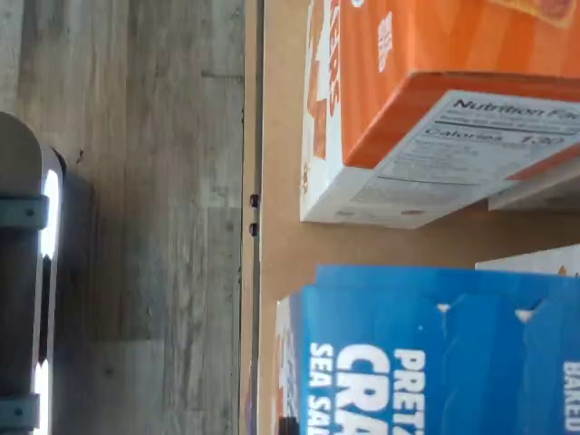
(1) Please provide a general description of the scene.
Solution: The photo shows packaged food boxes, including an orange and white one and a blue one, resting on a tan surface. A wood-grain floor lies to the left of that surface, and a dark object with bright reflections or lights appears at the left edge.
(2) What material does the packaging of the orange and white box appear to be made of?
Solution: The packaging appears to be made of thin cardboard.
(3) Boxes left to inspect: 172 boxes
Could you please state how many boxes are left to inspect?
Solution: There are 172 boxes left to inspect.
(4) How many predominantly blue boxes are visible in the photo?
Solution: There is one predominantly blue box.
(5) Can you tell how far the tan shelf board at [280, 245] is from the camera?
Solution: approx. 32.5 cm
